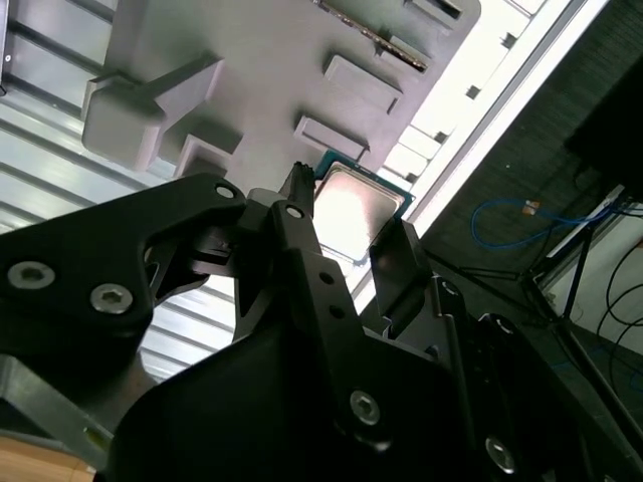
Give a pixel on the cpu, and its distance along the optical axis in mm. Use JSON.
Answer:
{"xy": [357, 215], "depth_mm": 155}

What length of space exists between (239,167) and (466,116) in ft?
0.604

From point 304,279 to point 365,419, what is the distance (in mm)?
33

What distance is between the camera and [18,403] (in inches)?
2.50

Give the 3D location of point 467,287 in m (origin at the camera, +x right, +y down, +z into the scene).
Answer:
(0.525, 0.178, 1.416)

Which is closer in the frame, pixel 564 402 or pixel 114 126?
pixel 564 402

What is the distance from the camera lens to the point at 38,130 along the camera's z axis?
1.051ft

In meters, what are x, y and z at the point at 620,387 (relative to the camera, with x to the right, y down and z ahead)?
(1.167, 0.581, 1.530)

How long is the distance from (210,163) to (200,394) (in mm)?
283

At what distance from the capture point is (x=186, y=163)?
0.286 meters

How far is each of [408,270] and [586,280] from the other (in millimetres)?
1388

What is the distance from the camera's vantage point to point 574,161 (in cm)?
119.9

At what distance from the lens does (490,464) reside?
66 mm

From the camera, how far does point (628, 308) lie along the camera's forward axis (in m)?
1.315

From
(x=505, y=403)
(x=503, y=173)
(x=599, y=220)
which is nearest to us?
(x=505, y=403)

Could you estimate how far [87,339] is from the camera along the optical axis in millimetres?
61

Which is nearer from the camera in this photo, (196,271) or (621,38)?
(196,271)

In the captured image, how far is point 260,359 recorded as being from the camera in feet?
0.238
